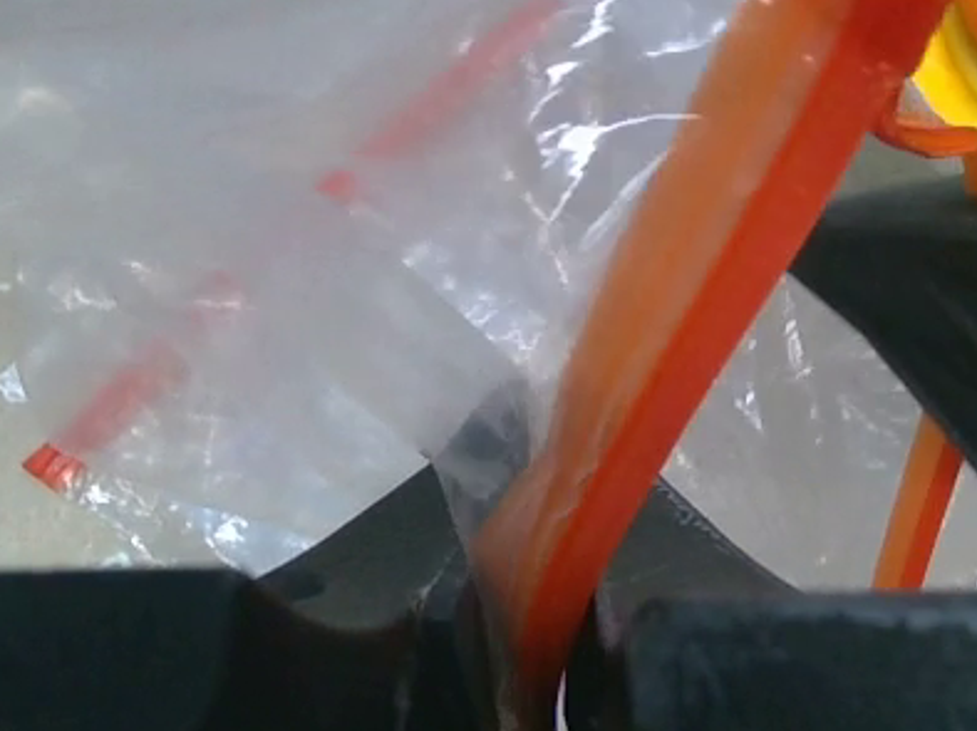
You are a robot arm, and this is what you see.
Q1. how far till the fingertips are even with the bag at pixel x=167, y=135
In inches, please.
A1. approximately 6.0 inches

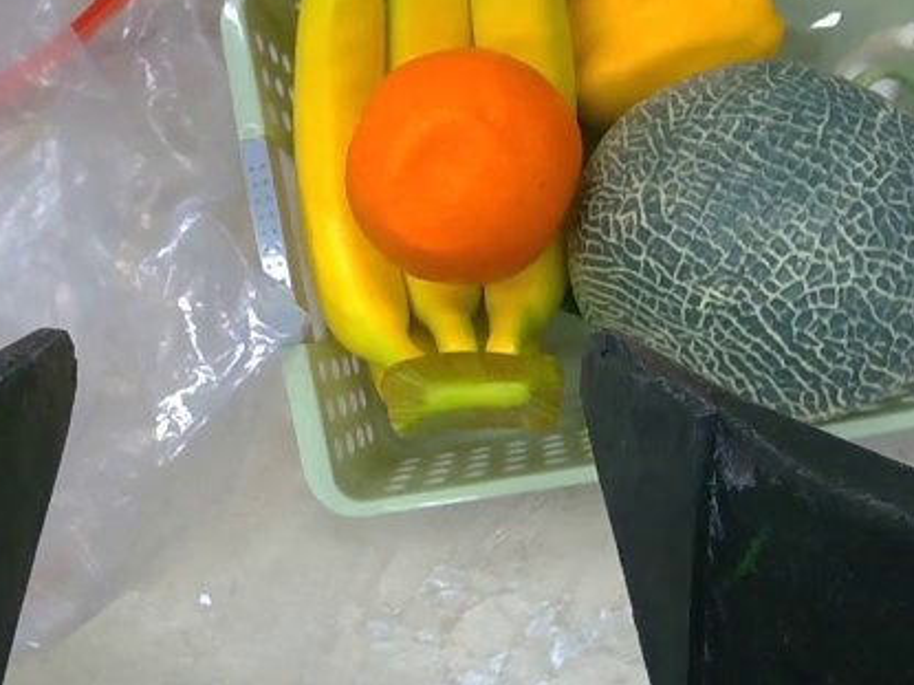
Q2. how far till the fingertips are even with the netted green melon
In inches, please.
A2. approximately 2.8 inches

